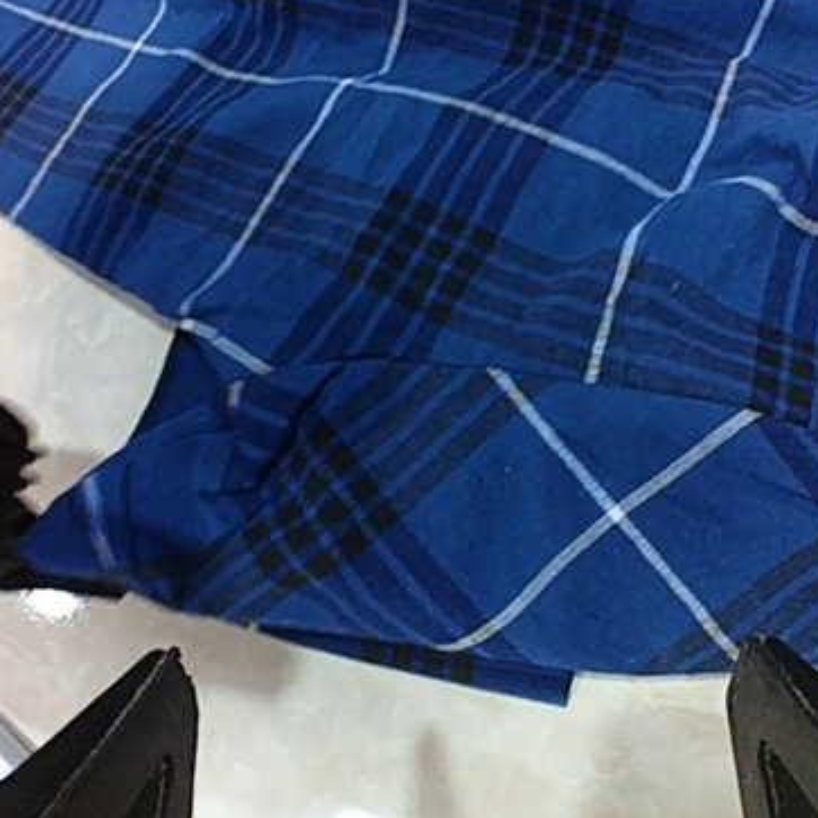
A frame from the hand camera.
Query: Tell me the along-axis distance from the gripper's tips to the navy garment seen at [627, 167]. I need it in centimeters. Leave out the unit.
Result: 16.2
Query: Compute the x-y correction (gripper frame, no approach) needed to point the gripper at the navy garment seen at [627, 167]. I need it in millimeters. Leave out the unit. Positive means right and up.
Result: [+53, +28]
